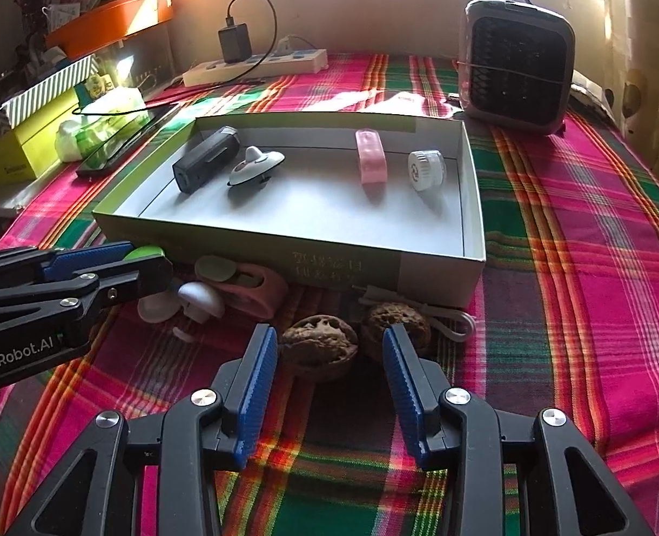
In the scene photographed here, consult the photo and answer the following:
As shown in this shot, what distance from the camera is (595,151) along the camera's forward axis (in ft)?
0.84

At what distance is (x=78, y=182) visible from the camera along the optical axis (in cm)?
30.2

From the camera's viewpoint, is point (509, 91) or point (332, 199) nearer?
point (332, 199)

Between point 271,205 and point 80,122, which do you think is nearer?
point 271,205

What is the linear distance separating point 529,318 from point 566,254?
0.06 metres

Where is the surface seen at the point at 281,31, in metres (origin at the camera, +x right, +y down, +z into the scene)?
(-0.091, -0.448, 0.513)

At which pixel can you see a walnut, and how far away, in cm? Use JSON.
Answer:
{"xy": [318, 352], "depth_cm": 12.6}

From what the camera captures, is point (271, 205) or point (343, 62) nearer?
point (271, 205)

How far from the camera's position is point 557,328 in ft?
0.47

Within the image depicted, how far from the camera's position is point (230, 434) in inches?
2.83

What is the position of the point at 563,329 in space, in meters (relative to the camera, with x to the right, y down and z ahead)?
(0.122, 0.034, 0.141)

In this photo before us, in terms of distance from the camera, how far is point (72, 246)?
0.734ft

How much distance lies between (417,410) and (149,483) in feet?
0.40

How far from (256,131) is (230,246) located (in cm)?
15.2

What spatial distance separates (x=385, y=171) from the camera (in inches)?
8.48

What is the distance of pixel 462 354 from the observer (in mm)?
143

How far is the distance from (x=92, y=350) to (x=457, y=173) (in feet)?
0.90

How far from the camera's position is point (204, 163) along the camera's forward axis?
23.6 cm
